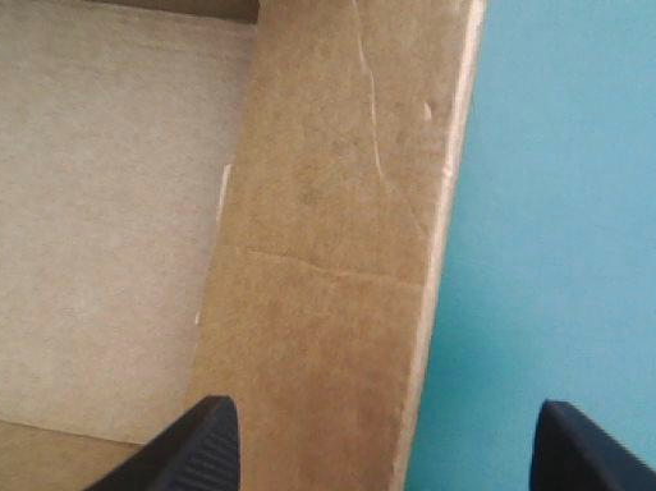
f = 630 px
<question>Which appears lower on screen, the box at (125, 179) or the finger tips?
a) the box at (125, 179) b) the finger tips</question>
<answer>b</answer>
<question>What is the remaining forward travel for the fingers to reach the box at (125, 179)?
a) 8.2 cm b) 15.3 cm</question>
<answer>b</answer>
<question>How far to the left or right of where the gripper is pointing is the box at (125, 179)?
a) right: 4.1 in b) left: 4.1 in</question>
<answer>b</answer>
